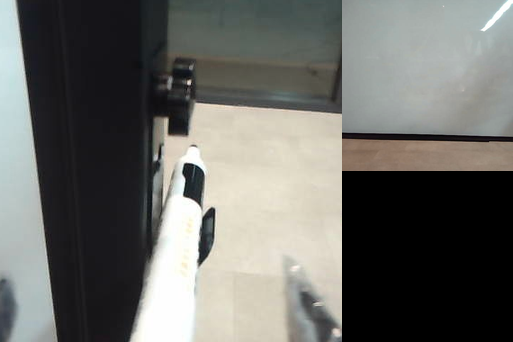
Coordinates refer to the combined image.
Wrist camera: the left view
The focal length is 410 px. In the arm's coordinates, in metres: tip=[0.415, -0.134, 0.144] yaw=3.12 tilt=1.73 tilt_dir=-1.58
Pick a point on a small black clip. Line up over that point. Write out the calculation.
Small black clip: pixel (206, 235)
Going straight down, the gripper lands at: (147, 318)
Offset right in the image ≈ 0.015 m
Offset up in the image ≈ 0.037 m
Image right, in the arm's axes = (cos(yaw), sin(yaw)) = (cos(3.12), sin(3.12)) = (-1.000, 0.022)
Image up, in the arm's axes = (-sin(yaw), cos(yaw)) = (-0.022, -1.000)
Move = offset right × image right + offset up × image up = 0.015 × (-1.000, 0.022) + 0.037 × (-0.022, -1.000) = (-0.016, -0.037) m
Target = tip + move = (0.415, -0.134) + (-0.016, -0.037) = (0.399, -0.171) m
Length of the move = √((-0.016)² + (-0.037)²) = 0.040 m
Lined up before the move (within 0.02 m)? 0.040 ≥ 0.02, so no
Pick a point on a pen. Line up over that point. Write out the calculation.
Pen: pixel (180, 244)
Going straight down, the gripper lands at: (147, 318)
Offset right in the image ≈ 0.007 m
Offset up in the image ≈ 0.028 m
Image right, in the arm's axes = (cos(yaw), sin(yaw)) = (cos(3.12), sin(3.12)) = (-1.000, 0.022)
Image up, in the arm's axes = (-sin(yaw), cos(yaw)) = (-0.022, -1.000)
Move = offset right × image right + offset up × image up = 0.007 × (-1.000, 0.022) + 0.028 × (-0.022, -1.000) = (-0.008, -0.028) m
Target = tip + move = (0.415, -0.134) + (-0.008, -0.028) = (0.407, -0.162) m
Length of the move = √((-0.008)² + (-0.028)²) = 0.029 m
Lined up before the move (within 0.02 m)? 0.029 ≥ 0.02, so no
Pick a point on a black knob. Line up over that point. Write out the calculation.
Black knob: pixel (180, 95)
Going straight down, the gripper lands at: (147, 318)
Offset right in the image ≈ 0.004 m
Offset up in the image ≈ 0.031 m
Image right, in the arm's axes = (cos(yaw), sin(yaw)) = (cos(3.12), sin(3.12)) = (-1.000, 0.022)
Image up, in the arm's axes = (-sin(yaw), cos(yaw)) = (-0.022, -1.000)
Move = offset right × image right + offset up × image up = 0.004 × (-1.000, 0.022) + 0.031 × (-0.022, -1.000) = (-0.005, -0.031) m
Target = tip + move = (0.415, -0.134) + (-0.005, -0.031) = (0.410, -0.165) m
Length of the move = √((-0.005)² + (-0.031)²) = 0.031 m
Lined up before the move (within 0.02 m)? 0.031 ≥ 0.02, so no
